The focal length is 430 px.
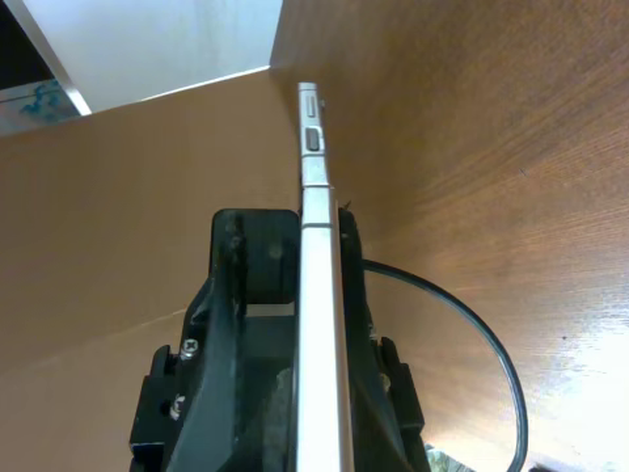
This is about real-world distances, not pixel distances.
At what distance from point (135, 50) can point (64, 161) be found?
259mm

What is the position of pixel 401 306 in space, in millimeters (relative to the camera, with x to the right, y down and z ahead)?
(137, 110, 662)

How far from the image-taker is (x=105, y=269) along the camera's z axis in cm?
77.3

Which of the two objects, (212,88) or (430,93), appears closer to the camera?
(430,93)

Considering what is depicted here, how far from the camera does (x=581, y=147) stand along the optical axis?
29.3 cm

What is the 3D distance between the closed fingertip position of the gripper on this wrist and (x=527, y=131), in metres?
0.312

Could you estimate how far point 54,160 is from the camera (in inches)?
31.18

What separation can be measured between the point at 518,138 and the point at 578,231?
8.8 centimetres

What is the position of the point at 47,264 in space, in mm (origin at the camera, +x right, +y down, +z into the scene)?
(-470, 50, 758)

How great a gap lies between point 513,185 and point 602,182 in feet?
0.272

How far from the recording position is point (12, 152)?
78.1 cm

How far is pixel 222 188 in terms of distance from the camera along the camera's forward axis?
0.836 m

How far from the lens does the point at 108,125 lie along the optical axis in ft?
2.695

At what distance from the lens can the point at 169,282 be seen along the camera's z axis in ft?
2.582

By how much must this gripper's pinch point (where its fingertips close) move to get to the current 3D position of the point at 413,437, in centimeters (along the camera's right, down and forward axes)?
(3.3, 3.7, 5.5)

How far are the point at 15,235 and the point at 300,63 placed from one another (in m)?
0.583

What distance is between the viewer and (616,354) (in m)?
0.321

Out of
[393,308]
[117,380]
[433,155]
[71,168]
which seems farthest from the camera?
[71,168]

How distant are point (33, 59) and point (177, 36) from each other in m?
0.302

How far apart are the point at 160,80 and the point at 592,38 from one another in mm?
728

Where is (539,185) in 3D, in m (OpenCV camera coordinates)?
(0.182, -0.041, 0.338)

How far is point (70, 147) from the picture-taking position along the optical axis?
80.1cm

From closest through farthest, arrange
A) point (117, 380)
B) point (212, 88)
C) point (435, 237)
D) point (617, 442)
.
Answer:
point (617, 442) < point (435, 237) < point (117, 380) < point (212, 88)

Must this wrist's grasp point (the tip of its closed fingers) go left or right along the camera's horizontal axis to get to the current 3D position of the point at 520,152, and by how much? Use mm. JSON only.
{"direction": "right", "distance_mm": 167}

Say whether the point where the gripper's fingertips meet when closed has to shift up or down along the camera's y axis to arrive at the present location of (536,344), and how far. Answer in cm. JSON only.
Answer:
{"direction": "down", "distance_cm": 7.0}

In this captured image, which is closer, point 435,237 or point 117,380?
point 435,237

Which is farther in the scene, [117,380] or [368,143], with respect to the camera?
[117,380]
